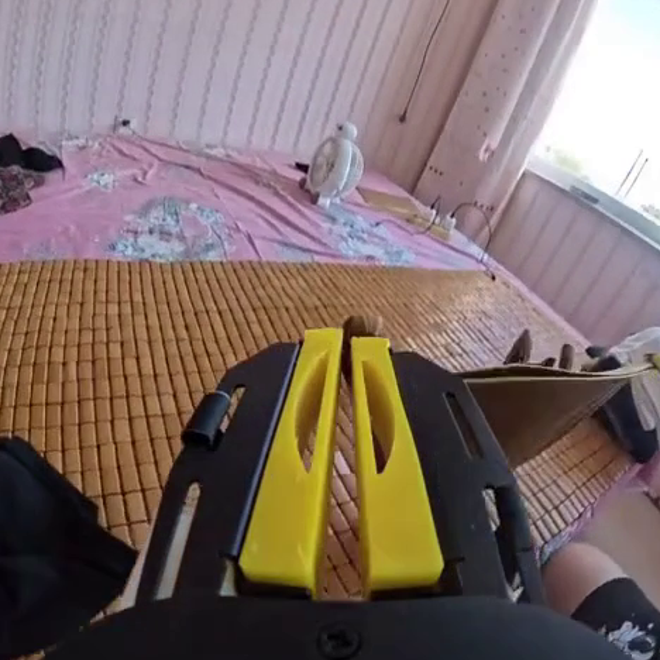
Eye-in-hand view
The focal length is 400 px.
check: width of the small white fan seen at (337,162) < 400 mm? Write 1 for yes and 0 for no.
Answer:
1
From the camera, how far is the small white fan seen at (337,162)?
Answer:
In camera coordinates, the small white fan seen at (337,162) has a depth of 1.370 m.
